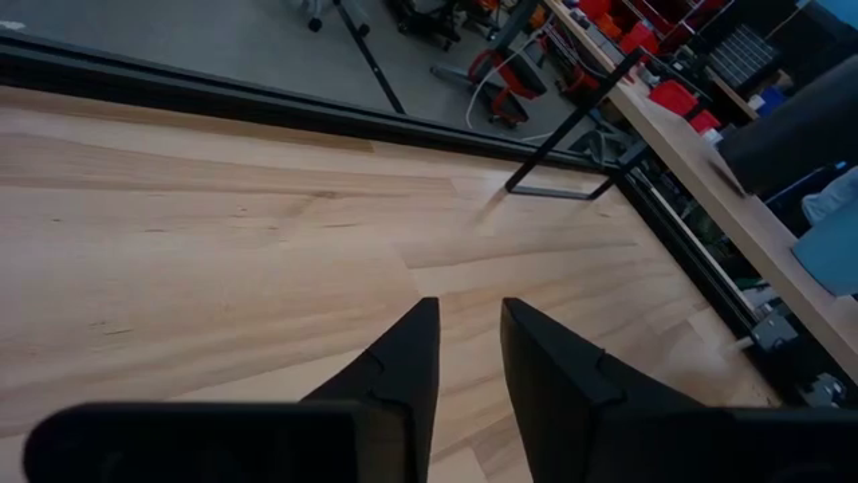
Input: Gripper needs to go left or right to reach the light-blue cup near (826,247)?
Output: Right.
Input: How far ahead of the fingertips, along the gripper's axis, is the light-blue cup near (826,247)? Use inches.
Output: Roughly 9.3 inches.
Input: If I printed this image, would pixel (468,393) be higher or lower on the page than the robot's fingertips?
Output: Lower.
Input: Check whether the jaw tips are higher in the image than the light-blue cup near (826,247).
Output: No.
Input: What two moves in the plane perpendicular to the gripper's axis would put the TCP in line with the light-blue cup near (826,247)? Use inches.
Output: 12.3 inches right and 2.6 inches down.
